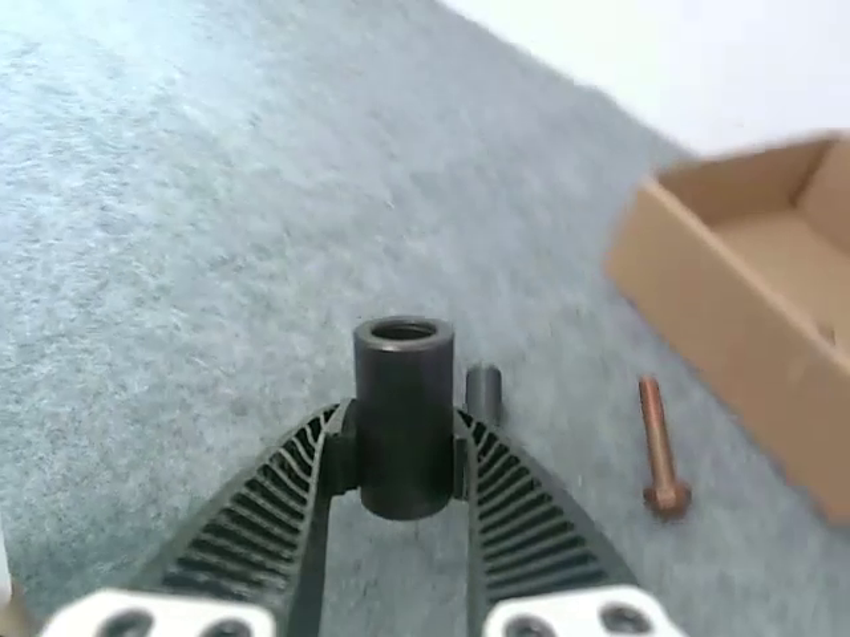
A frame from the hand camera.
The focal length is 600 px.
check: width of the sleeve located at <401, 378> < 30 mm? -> Yep.
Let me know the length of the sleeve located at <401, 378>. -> 43 mm.
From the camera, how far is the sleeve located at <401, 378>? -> 116 mm.
